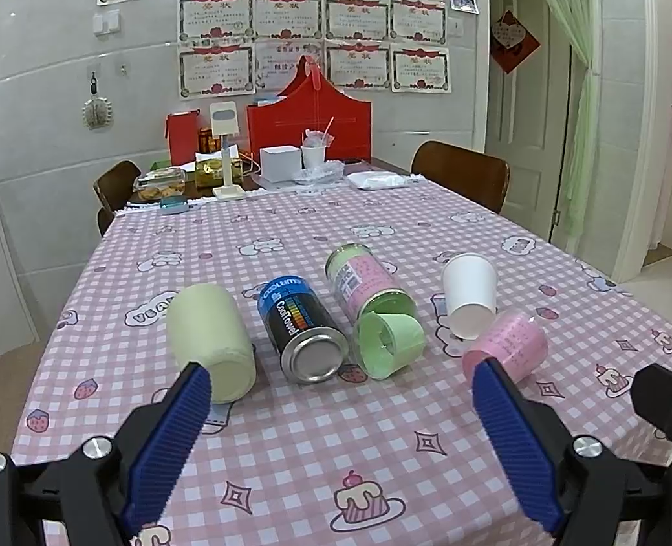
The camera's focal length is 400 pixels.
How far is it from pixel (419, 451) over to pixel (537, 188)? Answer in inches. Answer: 97.6 in
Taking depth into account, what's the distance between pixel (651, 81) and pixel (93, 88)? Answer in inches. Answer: 103.5 in
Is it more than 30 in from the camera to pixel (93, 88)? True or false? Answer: true
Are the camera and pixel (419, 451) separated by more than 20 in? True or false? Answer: false
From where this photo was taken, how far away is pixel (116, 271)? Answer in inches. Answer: 22.9 in
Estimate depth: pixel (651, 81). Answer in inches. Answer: 57.5 in
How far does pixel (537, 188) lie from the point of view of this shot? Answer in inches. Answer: 91.5 in
